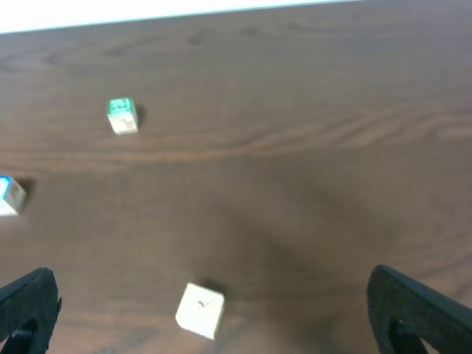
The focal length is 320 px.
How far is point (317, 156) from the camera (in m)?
0.370
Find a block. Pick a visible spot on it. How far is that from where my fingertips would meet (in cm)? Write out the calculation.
Where the fingertips would meet: at (206, 292), depth ~ 9.5 cm
Block: at (201, 310), depth ~ 25.0 cm
Ahead = object depth - fingertip depth = 25.0 - 9.5 = 15.5 cm
Right of the fingertips ~ -0.5 cm
Down from the fingertips ~ 7.1 cm
Total distance = sqrt(ahead**2 + right**2 + down**2) = sqrt(15.5**2 + (-0.5)**2 + 7.1**2) = 17.1 cm
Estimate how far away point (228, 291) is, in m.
0.286
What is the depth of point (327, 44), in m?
0.499
